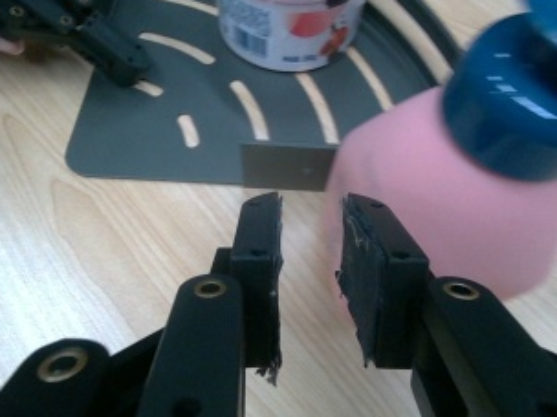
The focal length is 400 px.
What's the z-distance of the spot at column 178, row 35 from the camera, in metres? Roughly is fine.
Around 0.27 m.
Tell me the distance between the spot at column 134, row 242 and the spot at column 506, row 191. Answer in metres. Roughly is fine.
Around 0.17 m, point to point.
Camera distance of the spot at column 279, row 121, in metres? Roughly is fine.
Its depth is about 0.24 m.
Am I right that the spot at column 134, row 242 is closer to the camera than the spot at column 506, row 191, or not?
no
Does the spot at column 202, row 108 fall at a range of less than 0.45 m from the camera?
yes
Who's closer to the camera, the spot at column 37, row 10 or the spot at column 81, row 90?
I'd say the spot at column 37, row 10.
